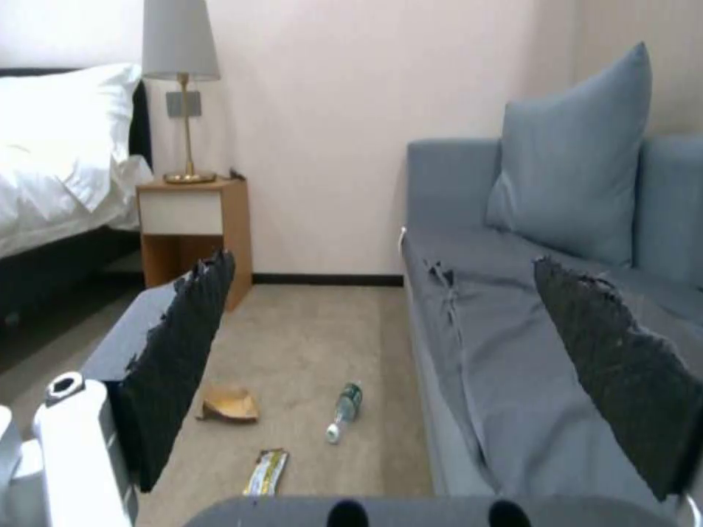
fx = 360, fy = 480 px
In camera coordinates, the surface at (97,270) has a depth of 1480 millimeters.
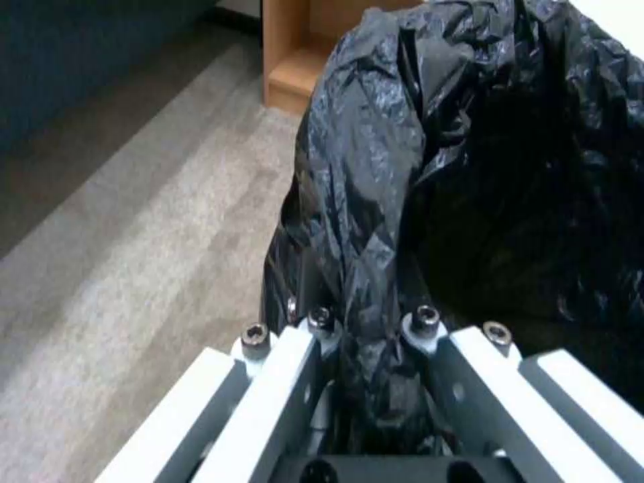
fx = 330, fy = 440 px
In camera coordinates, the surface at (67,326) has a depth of 495 millimeters.
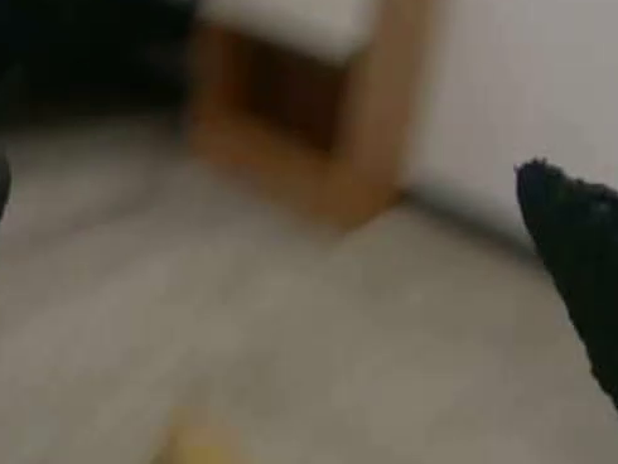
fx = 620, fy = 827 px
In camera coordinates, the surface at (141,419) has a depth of 690 millimeters.
